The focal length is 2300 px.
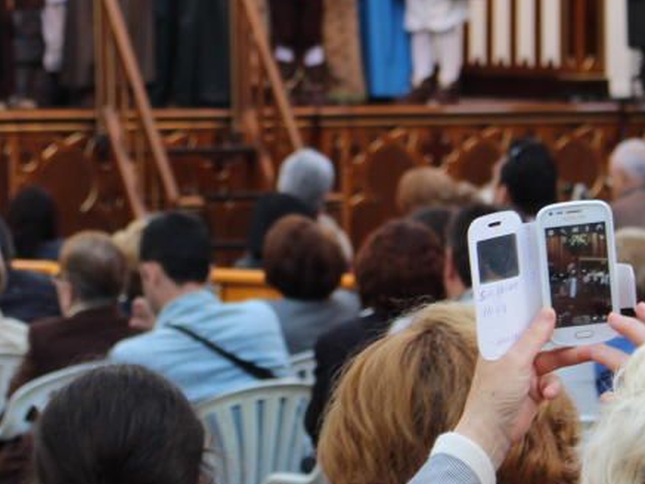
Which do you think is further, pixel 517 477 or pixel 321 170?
pixel 321 170

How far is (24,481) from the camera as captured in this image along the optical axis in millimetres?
5549

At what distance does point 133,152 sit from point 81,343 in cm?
687

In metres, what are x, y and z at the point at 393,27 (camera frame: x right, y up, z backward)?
(0.45, 1.37, -14.59)

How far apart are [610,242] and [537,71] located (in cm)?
1339

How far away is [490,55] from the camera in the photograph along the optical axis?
1637cm

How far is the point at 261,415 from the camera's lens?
19.0ft

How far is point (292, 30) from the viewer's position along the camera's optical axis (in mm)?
14233

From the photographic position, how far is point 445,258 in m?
5.79

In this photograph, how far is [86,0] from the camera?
1359 centimetres

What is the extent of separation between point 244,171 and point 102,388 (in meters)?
10.2

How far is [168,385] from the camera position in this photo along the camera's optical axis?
3167 mm

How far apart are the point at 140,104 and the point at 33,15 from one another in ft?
4.71

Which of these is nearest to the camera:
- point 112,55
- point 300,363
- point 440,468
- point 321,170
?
point 440,468

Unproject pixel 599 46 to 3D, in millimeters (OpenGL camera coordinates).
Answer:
(1845, 1300, -15235)

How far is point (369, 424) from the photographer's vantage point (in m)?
2.75

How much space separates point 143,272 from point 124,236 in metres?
1.44

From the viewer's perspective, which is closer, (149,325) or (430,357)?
(430,357)

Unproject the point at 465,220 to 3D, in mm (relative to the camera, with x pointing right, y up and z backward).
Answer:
(383, 57, -6137)

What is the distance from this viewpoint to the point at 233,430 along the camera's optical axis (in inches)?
226

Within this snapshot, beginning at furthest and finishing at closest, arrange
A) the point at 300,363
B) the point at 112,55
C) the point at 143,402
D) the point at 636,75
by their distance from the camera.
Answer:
1. the point at 636,75
2. the point at 112,55
3. the point at 300,363
4. the point at 143,402

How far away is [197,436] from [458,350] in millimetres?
541
